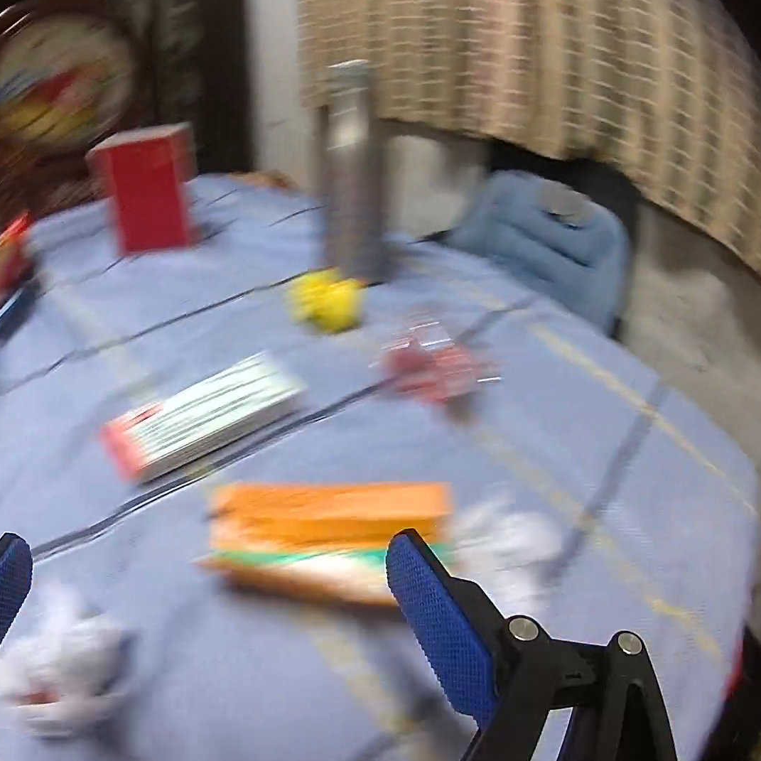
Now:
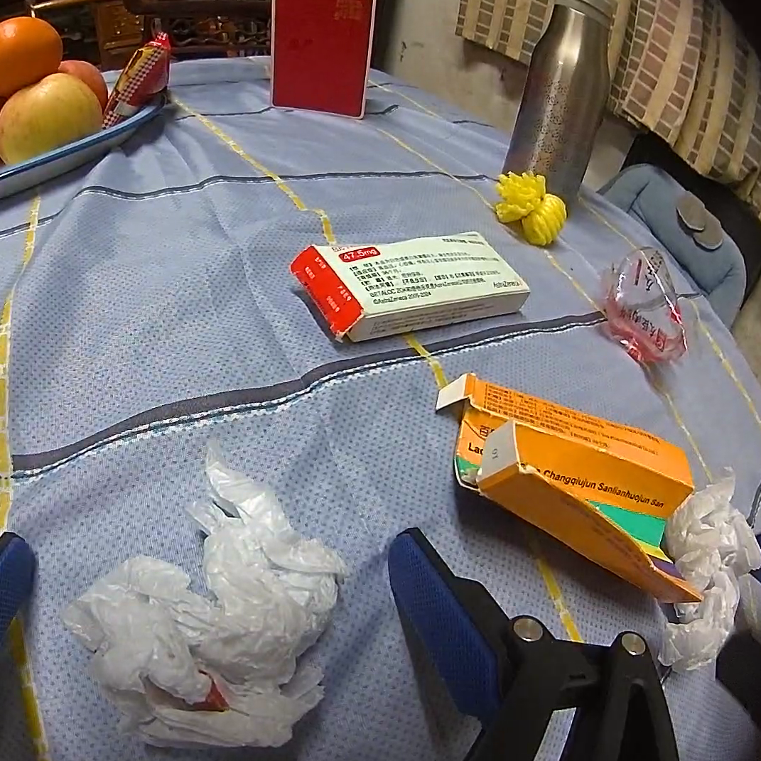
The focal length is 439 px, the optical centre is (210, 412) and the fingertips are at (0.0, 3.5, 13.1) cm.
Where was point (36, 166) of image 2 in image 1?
out of view
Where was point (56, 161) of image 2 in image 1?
out of view
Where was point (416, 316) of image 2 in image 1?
[193, 449]
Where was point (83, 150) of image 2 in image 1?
out of view
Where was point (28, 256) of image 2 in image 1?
out of view
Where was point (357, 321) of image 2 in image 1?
[145, 468]
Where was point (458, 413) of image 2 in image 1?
[228, 513]
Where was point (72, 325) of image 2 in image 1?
out of view
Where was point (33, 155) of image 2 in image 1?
out of view
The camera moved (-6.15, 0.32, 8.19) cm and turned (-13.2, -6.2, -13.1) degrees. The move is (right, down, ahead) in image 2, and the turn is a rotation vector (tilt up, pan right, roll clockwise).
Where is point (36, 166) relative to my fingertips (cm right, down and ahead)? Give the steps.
Match in image 1: out of view, so can't triangulate
Estimated depth ~ 23.1 cm
Right of the camera ~ -11.0 cm
Down from the camera ~ -15.6 cm
Offset = (right, down, depth) - fingertips = (-11.0, -15.6, 23.1) - (0.0, 3.5, 13.1) = (-11.0, -19.1, 10.0) cm
Between the fingers? no
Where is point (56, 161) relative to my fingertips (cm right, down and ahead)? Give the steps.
Match in image 1: out of view, so can't triangulate
Estimated depth ~ 24.0 cm
Right of the camera ~ -10.1 cm
Down from the camera ~ -16.4 cm
Offset = (right, down, depth) - fingertips = (-10.1, -16.4, 24.0) - (0.0, 3.5, 13.1) = (-10.1, -19.9, 10.9) cm
Between the fingers? no
